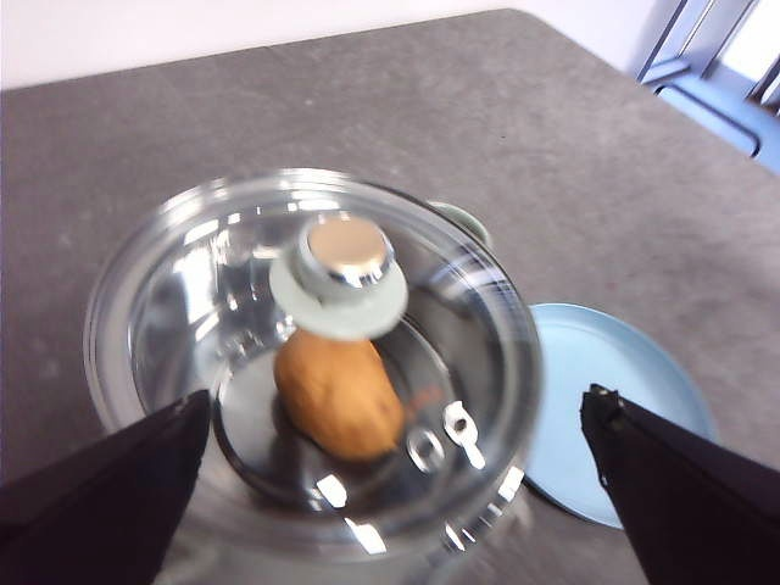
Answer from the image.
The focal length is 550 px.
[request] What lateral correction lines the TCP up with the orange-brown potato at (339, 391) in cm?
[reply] left by 3
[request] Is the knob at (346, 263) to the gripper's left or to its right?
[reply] left
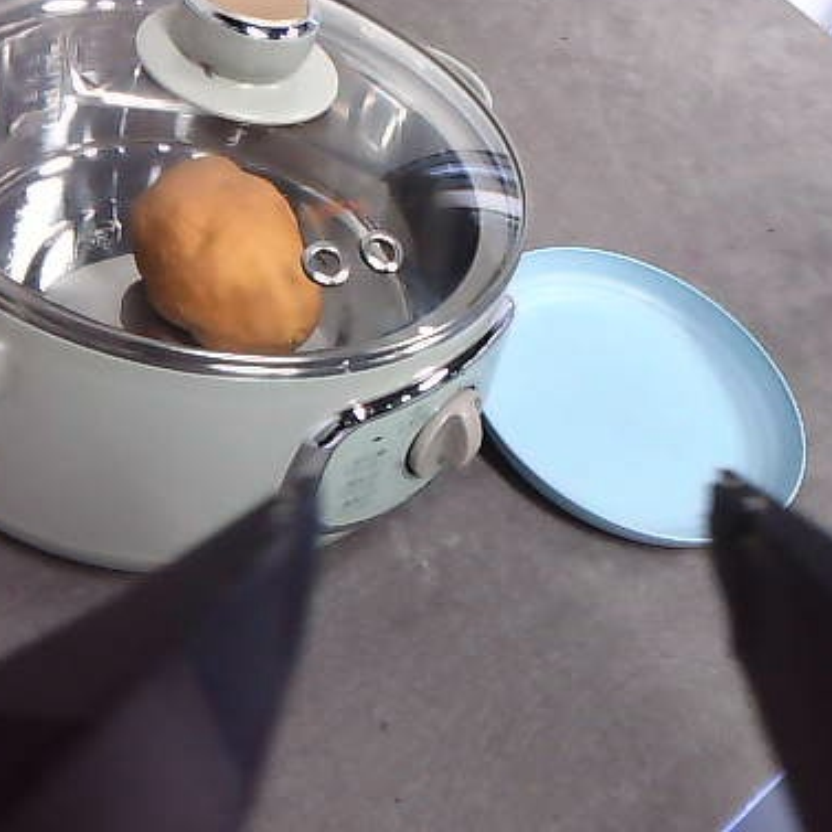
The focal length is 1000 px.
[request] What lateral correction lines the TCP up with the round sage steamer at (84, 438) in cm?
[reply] left by 13
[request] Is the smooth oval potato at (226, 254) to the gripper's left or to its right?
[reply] left
